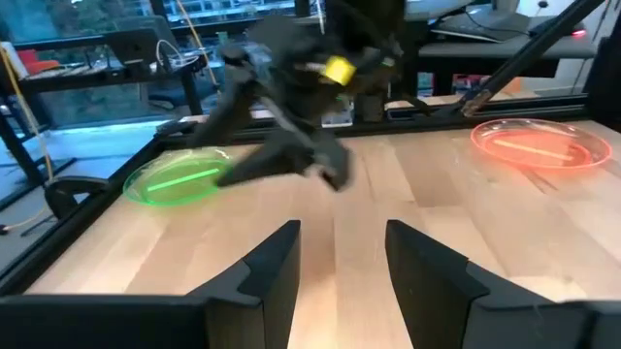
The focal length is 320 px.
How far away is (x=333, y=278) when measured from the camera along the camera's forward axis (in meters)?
0.271

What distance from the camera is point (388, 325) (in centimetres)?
22.9

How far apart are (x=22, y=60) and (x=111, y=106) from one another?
1285 mm

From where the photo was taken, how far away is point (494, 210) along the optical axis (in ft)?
1.077

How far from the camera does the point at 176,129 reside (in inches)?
22.48

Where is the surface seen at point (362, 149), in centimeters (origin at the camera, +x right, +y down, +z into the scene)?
(7.4, -4.2, 47.5)

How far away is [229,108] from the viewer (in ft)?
0.929

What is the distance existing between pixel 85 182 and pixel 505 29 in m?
0.928

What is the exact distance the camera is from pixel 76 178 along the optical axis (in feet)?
1.311

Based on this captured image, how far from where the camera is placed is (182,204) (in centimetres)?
39.1

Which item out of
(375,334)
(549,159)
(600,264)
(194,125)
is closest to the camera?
(375,334)

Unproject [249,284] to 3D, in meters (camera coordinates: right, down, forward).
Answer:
(-0.012, 0.021, 0.061)

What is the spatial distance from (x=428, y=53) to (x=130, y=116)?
313.5 cm

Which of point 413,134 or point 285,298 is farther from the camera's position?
point 413,134

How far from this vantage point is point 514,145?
17.17 inches

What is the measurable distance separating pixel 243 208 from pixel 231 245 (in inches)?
2.47

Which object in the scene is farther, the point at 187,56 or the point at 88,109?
the point at 88,109

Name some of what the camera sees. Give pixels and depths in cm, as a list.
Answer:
- lime plate [179,179]: 44.2 cm
- orange plate [541,145]: 42.8 cm
